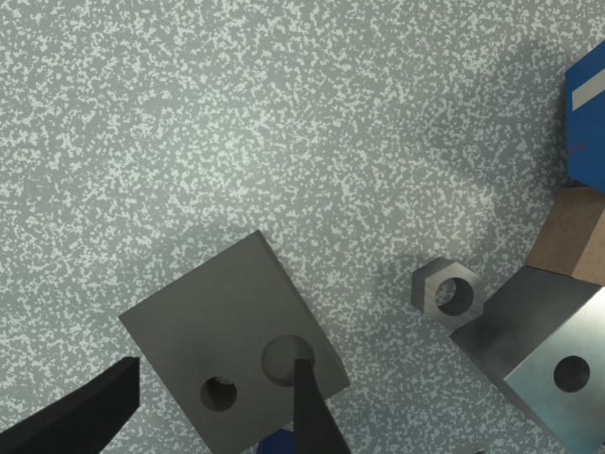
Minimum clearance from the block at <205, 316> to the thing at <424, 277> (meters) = 0.061
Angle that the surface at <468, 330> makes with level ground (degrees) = 90
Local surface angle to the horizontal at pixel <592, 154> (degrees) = 90
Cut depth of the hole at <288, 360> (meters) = 0.007
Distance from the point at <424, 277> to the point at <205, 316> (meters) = 0.135
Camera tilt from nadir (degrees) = 5
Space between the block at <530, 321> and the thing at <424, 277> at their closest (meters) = 0.009
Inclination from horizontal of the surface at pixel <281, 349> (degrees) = 0
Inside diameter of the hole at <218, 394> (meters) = 0.022
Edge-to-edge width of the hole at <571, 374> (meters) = 0.020
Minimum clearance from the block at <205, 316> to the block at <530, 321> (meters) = 0.077
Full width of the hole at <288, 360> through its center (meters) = 0.032
